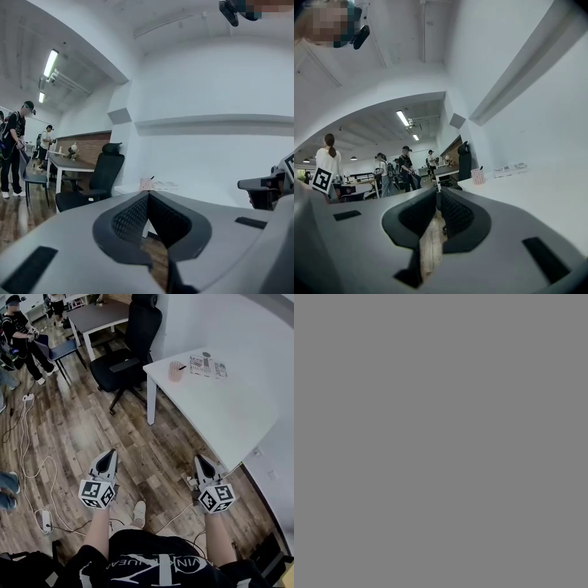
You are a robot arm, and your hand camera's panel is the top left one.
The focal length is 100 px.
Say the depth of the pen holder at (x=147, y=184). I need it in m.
0.672
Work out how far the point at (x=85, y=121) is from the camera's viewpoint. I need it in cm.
232.7
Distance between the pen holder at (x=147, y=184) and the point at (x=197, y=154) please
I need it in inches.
25.2
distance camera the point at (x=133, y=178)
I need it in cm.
133.3
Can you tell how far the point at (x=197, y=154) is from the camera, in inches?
38.1
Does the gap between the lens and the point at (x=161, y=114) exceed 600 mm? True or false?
True.
